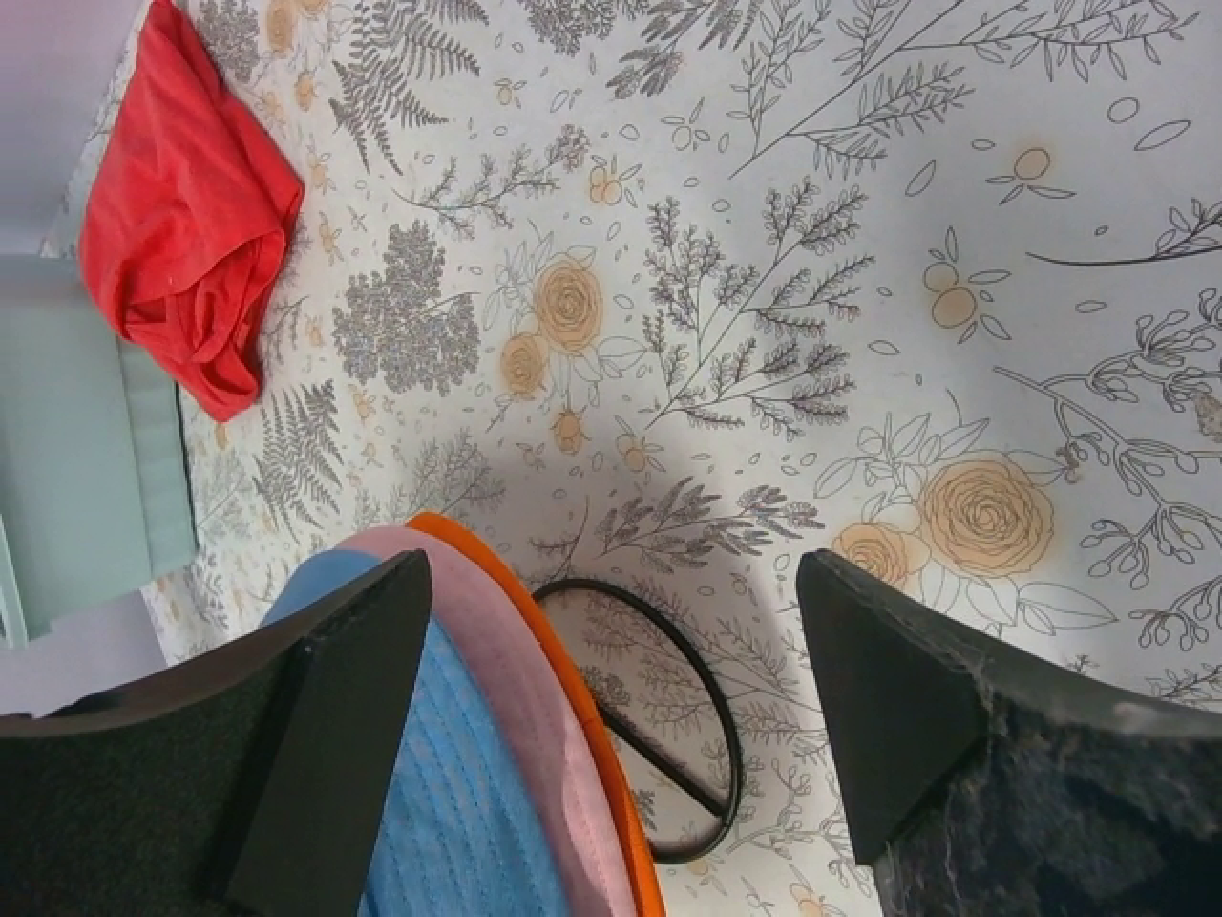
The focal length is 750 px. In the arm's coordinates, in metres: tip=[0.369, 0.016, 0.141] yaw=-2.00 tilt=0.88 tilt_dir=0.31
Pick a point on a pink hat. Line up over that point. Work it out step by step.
Pink hat: at (499, 648)
Where the gripper would land: (873, 441)
Gap right in the image ~ -0.072 m
Gap up in the image ~ -0.058 m
Image right, in the arm's axes = (cos(yaw), sin(yaw)) = (cos(-2.00), sin(-2.00)) = (-0.416, -0.909)
Image up, in the arm's axes = (-sin(yaw), cos(yaw)) = (0.909, -0.416)
Move = gap right * image right + gap up * image up = -0.072 * (-0.416, -0.909) + (-0.058) * (0.909, -0.416) = (-0.023, 0.090) m
Target = tip + move = (0.369, 0.016) + (-0.023, 0.090) = (0.346, 0.106) m
Distance to move = sqrt((-0.023)**2 + 0.090**2) = 0.093 m
Lined up to begin with (within 0.02 m)? 0.093 >= 0.02, so no
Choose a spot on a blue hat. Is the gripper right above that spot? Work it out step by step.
Blue hat: at (461, 851)
Where the gripper would land: (873, 441)
Gap right in the image ~ -0.050 m
Gap up in the image ~ -0.097 m
Image right, in the arm's axes = (cos(yaw), sin(yaw)) = (cos(-2.00), sin(-2.00)) = (-0.416, -0.909)
Image up, in the arm's axes = (-sin(yaw), cos(yaw)) = (0.909, -0.416)
Move = gap right * image right + gap up * image up = -0.050 * (-0.416, -0.909) + (-0.097) * (0.909, -0.416) = (-0.067, 0.086) m
Target = tip + move = (0.369, 0.016) + (-0.067, 0.086) = (0.302, 0.102) m
Distance to move = sqrt((-0.067)**2 + 0.086**2) = 0.109 m
Lined up (within 0.02 m)? 0.109 >= 0.02, so no
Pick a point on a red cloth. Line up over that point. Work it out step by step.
Red cloth: at (193, 209)
Where the gripper would land: (873, 441)
Gap right in the image ~ -0.398 m
Gap up in the image ~ 0.089 m
Image right, in the arm's axes = (cos(yaw), sin(yaw)) = (cos(-2.00), sin(-2.00)) = (-0.416, -0.909)
Image up, in the arm's axes = (-sin(yaw), cos(yaw)) = (0.909, -0.416)
Move = gap right * image right + gap up * image up = -0.398 * (-0.416, -0.909) + 0.089 * (0.909, -0.416) = (0.246, 0.325) m
Target = tip + move = (0.369, 0.016) + (0.246, 0.325) = (0.615, 0.341) m
Distance to move = sqrt(0.246**2 + 0.325**2) = 0.408 m
Lined up to begin with (within 0.02 m)? 0.408 >= 0.02, so no
